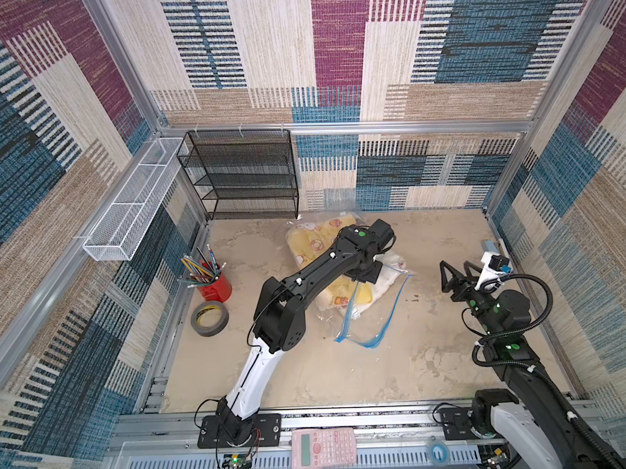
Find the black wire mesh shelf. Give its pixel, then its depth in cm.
(232, 172), 110.7 cm
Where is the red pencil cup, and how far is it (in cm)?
(223, 290), 97.5 cm
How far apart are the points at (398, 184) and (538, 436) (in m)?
0.86
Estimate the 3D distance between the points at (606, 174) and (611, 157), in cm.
4.0
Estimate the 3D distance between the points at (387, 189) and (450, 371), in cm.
68.3
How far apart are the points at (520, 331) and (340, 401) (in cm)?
47.6
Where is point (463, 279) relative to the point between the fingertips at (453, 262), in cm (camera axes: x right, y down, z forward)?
-1.4, 3.5, -9.1
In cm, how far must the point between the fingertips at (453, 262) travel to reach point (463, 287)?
10.8
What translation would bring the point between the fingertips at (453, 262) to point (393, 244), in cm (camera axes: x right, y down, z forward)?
-15.8, -4.8, -0.7
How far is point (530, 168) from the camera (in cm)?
100.7
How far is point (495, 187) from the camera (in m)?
1.18
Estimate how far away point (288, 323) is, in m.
0.54
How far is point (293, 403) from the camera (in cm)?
79.2
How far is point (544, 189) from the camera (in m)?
0.94
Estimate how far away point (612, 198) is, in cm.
70.8
